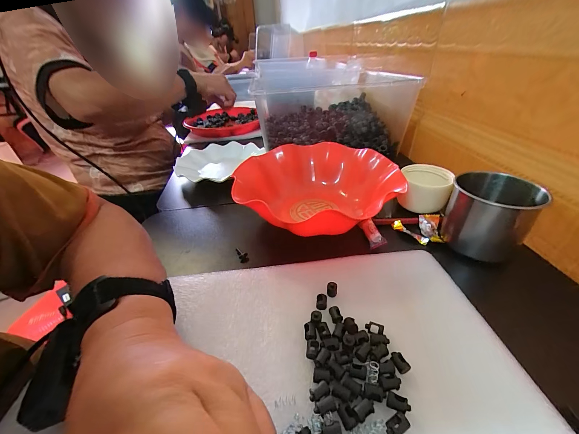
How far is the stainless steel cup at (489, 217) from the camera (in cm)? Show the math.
Opposite edges: (456, 177), (546, 206)
Physical span ≈ 11.0 cm
Span in the image = √((546 - 456)² + (206 - 177)²) = 95 px
Focal length ≈ 250 px
Depth = focal length · physical span / span in the image = 250 · 11.0 / 95 = 28.9 cm
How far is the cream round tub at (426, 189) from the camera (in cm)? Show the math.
Opposite edges: (397, 197), (449, 196)
Physical span ≈ 7.2 cm
Span in the image = √((449 - 397)² + (197 - 196)²) = 52 px
Depth = focal length · physical span / span in the image = 250 · 7.2 / 52 = 34.6 cm
